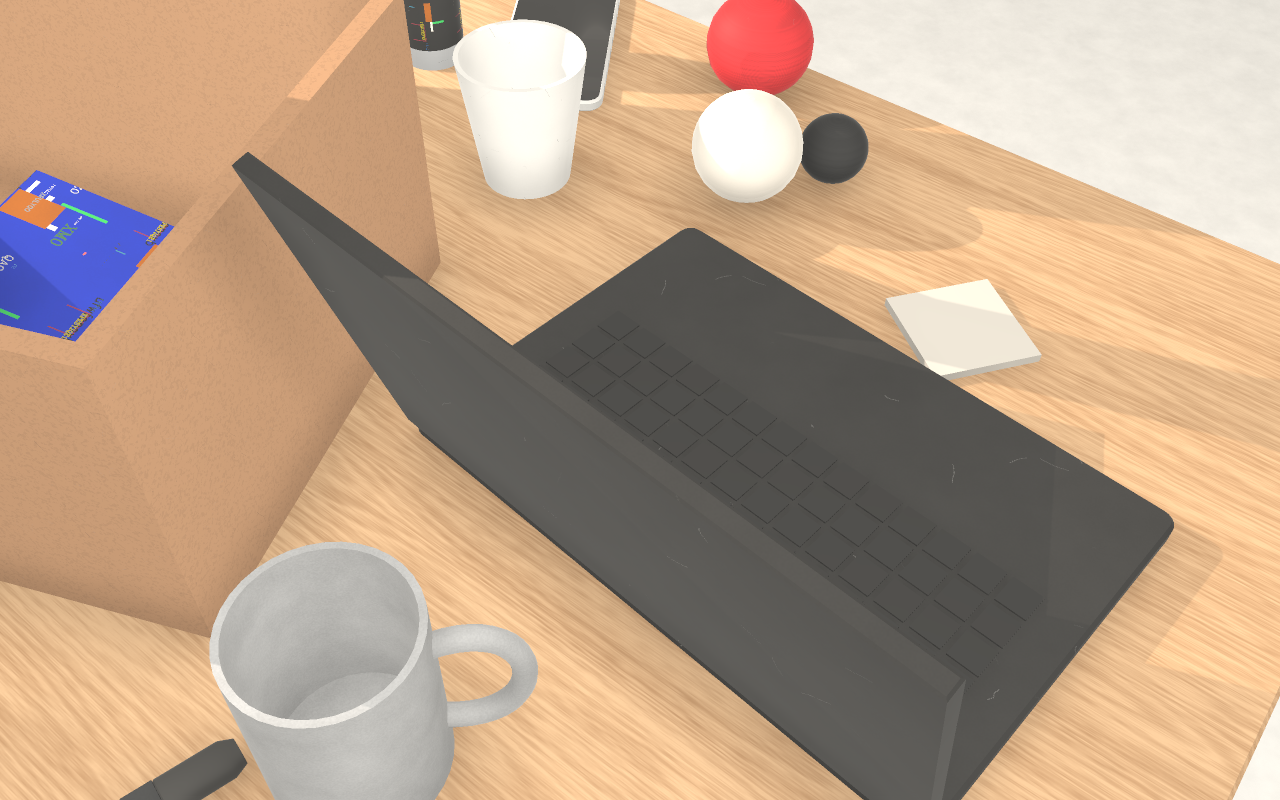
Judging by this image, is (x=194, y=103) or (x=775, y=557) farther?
(x=194, y=103)

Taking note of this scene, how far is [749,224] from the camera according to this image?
2.340ft

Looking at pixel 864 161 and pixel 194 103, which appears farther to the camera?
pixel 864 161

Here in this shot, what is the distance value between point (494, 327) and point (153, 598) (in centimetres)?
23.1

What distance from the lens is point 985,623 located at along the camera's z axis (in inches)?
20.18

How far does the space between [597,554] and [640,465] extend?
0.526ft

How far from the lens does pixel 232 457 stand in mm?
498

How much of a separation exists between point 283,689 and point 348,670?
3.1 cm

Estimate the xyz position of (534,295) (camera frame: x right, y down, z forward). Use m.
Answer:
(-0.060, -0.059, 0.667)

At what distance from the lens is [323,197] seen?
1.730 ft

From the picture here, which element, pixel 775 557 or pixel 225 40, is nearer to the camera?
pixel 775 557

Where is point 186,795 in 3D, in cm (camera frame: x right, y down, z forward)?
(-17.5, 15.3, 45.6)

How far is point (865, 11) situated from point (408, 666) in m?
2.47

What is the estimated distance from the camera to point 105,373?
40.1 cm

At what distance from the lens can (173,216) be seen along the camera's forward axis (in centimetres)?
70.4

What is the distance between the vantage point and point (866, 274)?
0.68 m

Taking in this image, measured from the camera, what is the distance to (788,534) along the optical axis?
21.37 inches
